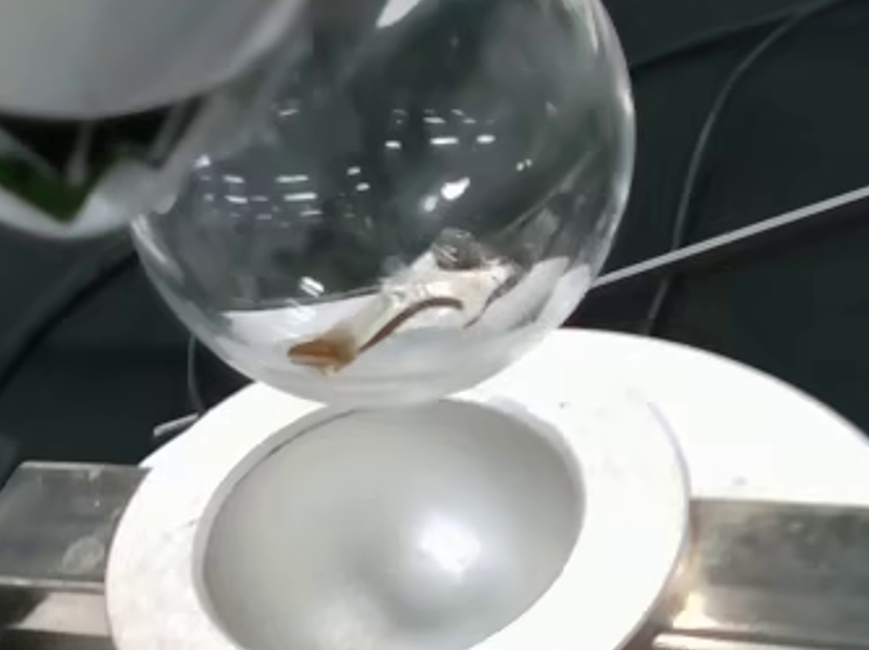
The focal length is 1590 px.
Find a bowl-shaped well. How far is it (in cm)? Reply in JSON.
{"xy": [400, 541], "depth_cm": 20.8}
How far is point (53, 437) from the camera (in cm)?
42.4
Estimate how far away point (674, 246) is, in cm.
41.1
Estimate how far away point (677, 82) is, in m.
0.469
